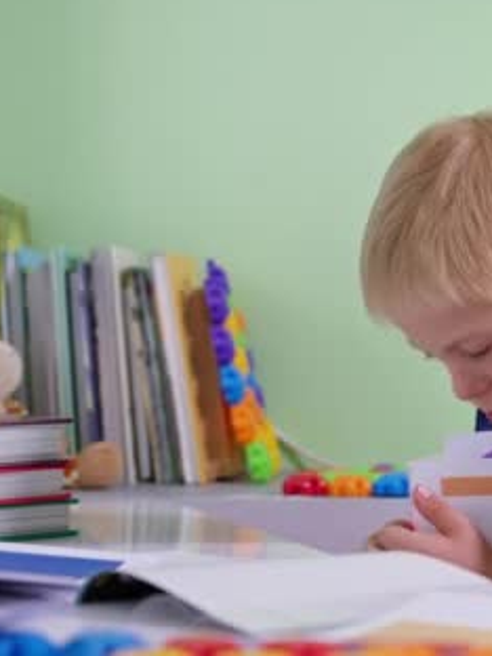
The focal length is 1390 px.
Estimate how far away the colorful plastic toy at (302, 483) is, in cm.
179.0
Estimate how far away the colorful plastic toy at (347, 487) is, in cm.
176.2
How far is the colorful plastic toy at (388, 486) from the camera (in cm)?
174.7
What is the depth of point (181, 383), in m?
1.97
